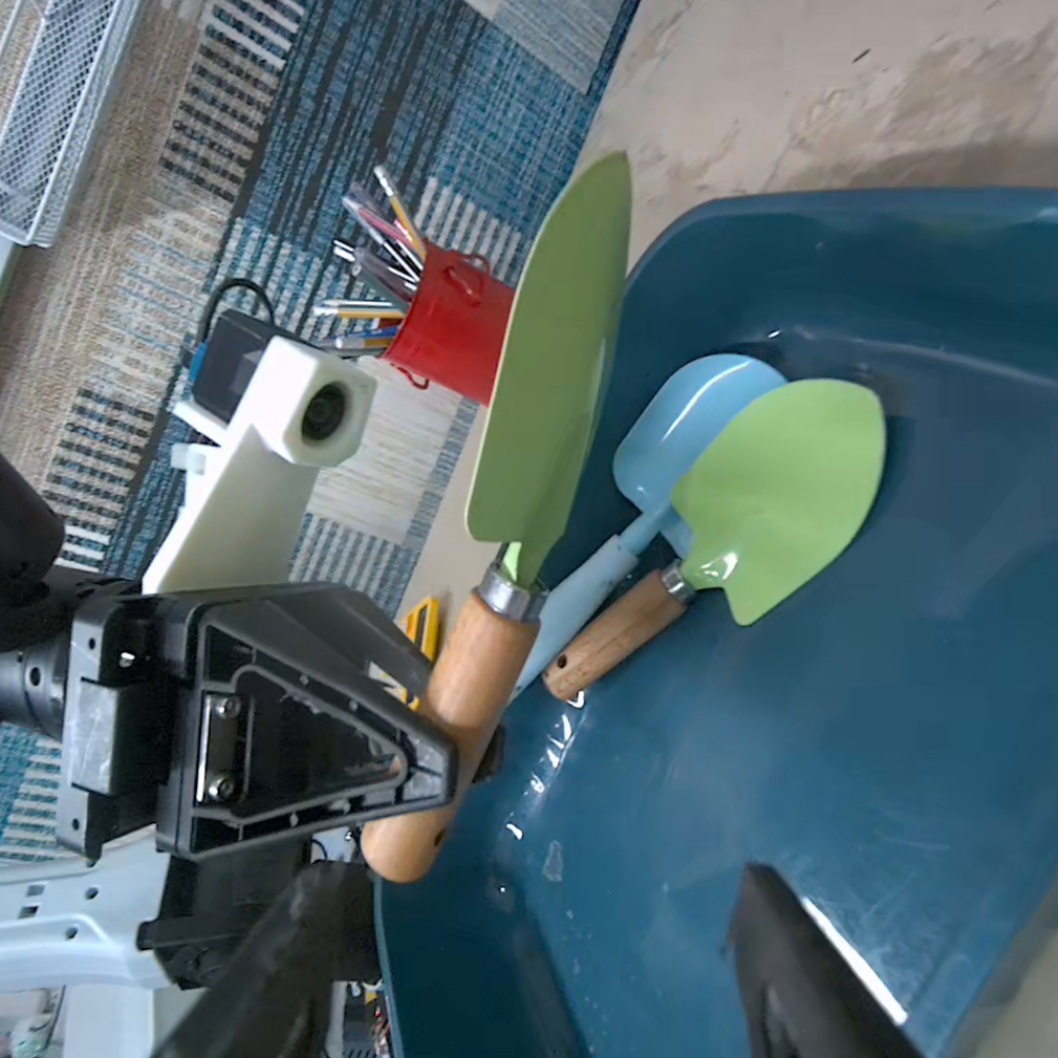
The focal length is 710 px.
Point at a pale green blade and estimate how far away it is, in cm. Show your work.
Position in the image: (775, 494)
Endpoints: (698, 587), (869, 391)
Apparent size = sqrt((869 - 698)^2 + (587 - 391)^2) = 260 px
Physical size ≈ 10.5 cm
Depth = focal length * physical size / apparent size = 710 * 10.5 / 260 = 28.7 cm
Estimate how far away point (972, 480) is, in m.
0.236
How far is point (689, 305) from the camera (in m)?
0.331
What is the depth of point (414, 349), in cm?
52.1
